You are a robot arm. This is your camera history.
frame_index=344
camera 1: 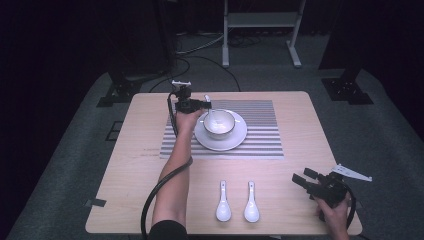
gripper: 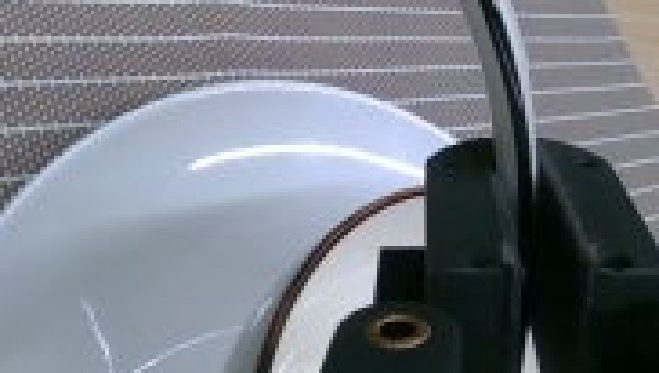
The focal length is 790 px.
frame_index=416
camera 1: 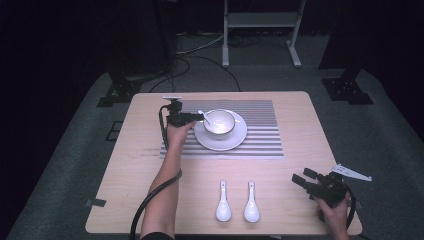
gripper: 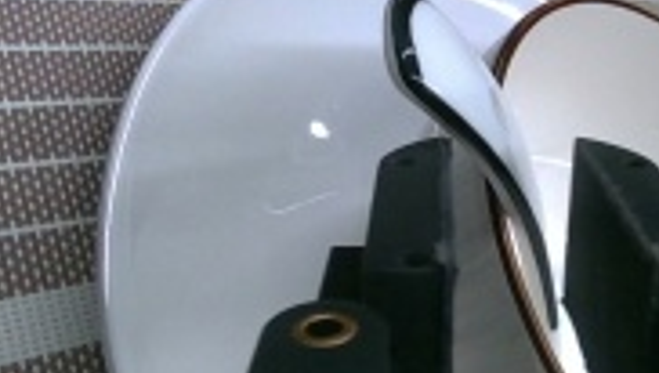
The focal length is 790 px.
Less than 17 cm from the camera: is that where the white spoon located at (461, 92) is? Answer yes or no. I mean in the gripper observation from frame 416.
Yes
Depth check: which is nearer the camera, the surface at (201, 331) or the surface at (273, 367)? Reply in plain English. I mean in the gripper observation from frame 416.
In the comparison between the surface at (201, 331) and the surface at (273, 367), the closer to the camera is the surface at (273, 367).
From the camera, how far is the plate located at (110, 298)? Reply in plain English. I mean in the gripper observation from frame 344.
The estimated depth of the plate located at (110, 298) from the camera is 19.0 cm.
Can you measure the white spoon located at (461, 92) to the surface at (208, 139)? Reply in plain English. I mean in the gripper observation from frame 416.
The white spoon located at (461, 92) and the surface at (208, 139) are 9.7 cm apart.
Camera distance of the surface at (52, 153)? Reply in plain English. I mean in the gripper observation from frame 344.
The depth at the surface at (52, 153) is 20.4 cm.
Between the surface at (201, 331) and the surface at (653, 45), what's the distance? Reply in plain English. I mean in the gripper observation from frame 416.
The real-world distance between the surface at (201, 331) and the surface at (653, 45) is approximately 11.6 cm.
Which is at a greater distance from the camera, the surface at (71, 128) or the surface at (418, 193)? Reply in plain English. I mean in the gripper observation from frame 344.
Out of the surface at (71, 128) and the surface at (418, 193), the one further from the camera is the surface at (71, 128).
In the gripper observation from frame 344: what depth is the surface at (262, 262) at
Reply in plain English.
The depth at the surface at (262, 262) is 21.5 cm.
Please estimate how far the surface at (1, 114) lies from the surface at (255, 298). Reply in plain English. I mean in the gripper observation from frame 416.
The surface at (255, 298) lies at a distance from the surface at (1, 114) of about 6.0 cm.
